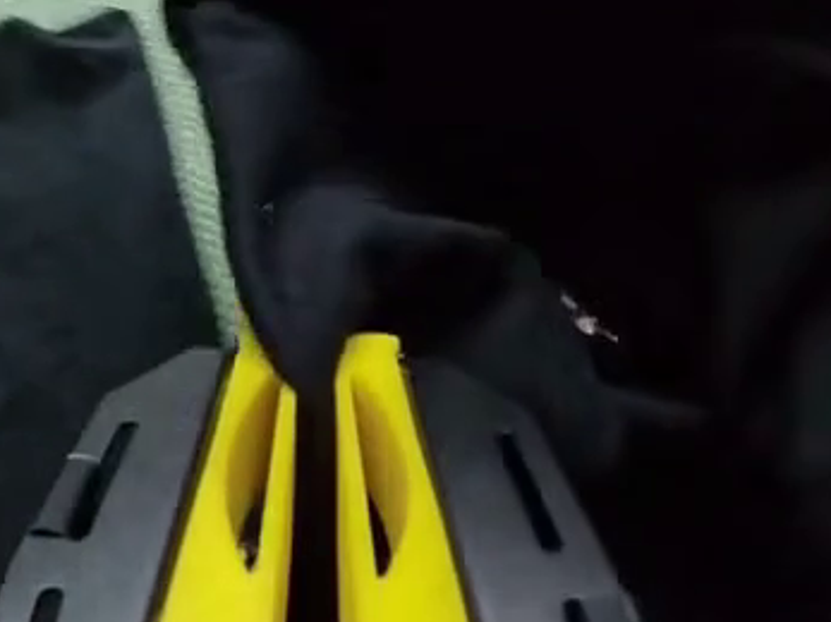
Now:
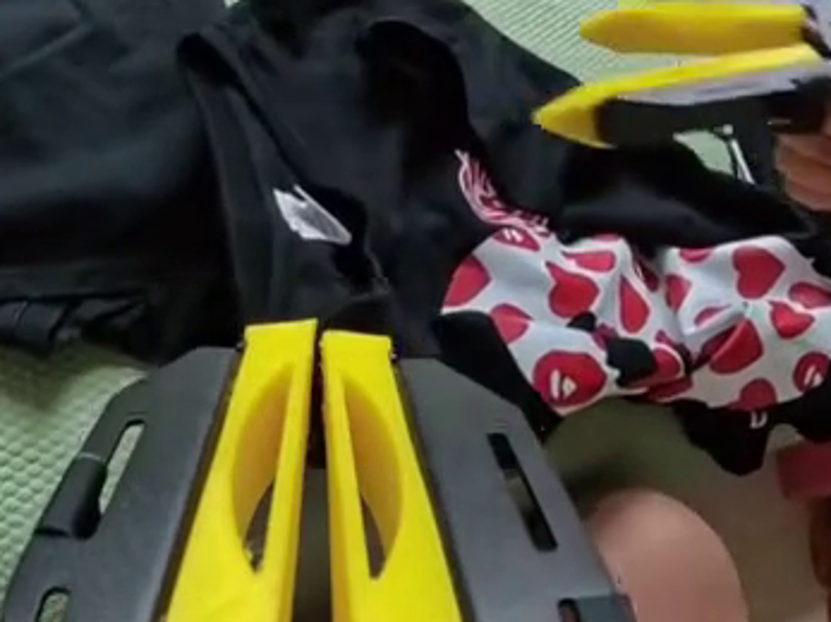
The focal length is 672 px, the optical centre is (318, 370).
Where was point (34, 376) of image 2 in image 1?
out of view
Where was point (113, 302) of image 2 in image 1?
out of view
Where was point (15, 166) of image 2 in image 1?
out of view
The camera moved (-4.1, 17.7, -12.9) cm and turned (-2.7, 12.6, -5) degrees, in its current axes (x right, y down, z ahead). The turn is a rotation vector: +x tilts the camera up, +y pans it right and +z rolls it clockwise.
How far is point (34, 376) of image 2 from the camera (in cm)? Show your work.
Same point in image 1: out of view, so can't triangulate
Estimated depth ≈ 31.2 cm
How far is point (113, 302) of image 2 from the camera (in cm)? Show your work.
Same point in image 1: out of view, so can't triangulate
Estimated depth ≈ 31.4 cm
